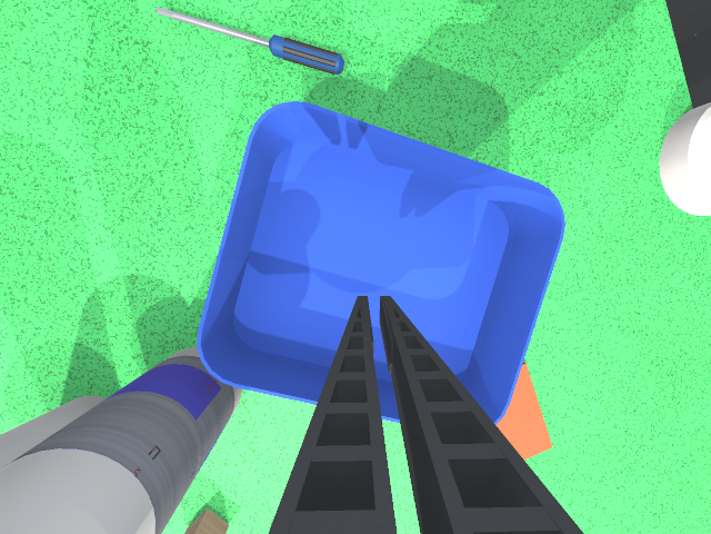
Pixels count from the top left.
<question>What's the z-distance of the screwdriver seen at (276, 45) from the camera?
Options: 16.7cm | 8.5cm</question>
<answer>16.7cm</answer>
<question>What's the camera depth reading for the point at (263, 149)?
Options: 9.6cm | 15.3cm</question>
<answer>15.3cm</answer>
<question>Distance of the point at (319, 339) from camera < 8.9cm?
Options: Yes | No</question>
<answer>No</answer>
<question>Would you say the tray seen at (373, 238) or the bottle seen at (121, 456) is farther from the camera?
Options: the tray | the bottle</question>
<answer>the tray</answer>
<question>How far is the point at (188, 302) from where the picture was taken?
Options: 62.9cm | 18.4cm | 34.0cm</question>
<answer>18.4cm</answer>
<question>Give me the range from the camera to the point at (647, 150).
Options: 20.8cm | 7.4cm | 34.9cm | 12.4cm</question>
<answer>20.8cm</answer>
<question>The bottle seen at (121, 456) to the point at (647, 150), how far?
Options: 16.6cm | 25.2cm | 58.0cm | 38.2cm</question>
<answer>38.2cm</answer>
